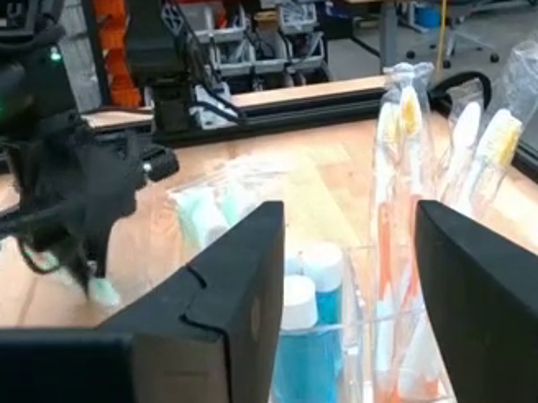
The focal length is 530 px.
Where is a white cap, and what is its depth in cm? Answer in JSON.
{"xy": [300, 294], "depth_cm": 27.9}
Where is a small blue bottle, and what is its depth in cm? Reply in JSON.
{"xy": [304, 366], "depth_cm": 28.9}
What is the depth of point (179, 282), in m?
0.070
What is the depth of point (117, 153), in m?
0.373
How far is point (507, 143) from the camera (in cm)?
29.4
